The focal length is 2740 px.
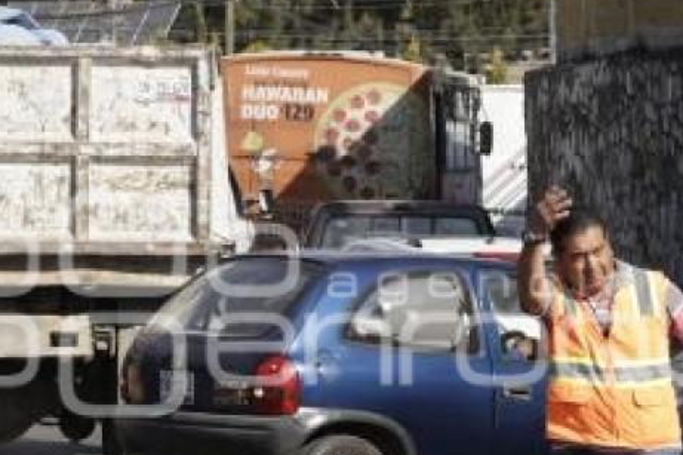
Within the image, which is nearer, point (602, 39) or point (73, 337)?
point (73, 337)

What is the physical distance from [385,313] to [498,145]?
104 feet

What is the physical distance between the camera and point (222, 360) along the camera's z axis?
14.4 metres

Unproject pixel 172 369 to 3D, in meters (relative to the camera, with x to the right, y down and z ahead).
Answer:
(-0.90, 0.76, 14.62)

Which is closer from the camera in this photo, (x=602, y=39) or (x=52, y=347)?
(x=52, y=347)

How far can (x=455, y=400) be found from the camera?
14.7m

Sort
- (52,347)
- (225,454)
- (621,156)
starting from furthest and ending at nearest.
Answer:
1. (621,156)
2. (52,347)
3. (225,454)

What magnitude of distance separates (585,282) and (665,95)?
76.0 feet

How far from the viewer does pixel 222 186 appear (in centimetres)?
1768

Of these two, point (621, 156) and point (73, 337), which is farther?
point (621, 156)

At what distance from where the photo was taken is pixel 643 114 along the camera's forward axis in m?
34.0

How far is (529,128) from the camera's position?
42.3 m

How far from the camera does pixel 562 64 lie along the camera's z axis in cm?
3946

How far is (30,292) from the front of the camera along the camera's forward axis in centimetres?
1728

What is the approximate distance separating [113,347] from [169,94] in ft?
5.37

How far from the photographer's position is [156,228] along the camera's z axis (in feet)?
56.6

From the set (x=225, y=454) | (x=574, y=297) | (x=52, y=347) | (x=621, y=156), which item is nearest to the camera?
(x=574, y=297)

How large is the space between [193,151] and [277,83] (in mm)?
19068

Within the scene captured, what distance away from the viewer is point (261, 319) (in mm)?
14629

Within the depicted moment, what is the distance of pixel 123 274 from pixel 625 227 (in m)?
18.4

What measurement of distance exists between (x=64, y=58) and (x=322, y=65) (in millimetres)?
19206

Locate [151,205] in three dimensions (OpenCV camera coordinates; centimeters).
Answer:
(-119, -14, 1722)

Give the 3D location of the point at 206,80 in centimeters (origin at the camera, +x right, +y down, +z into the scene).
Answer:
(-85, -92, 1723)
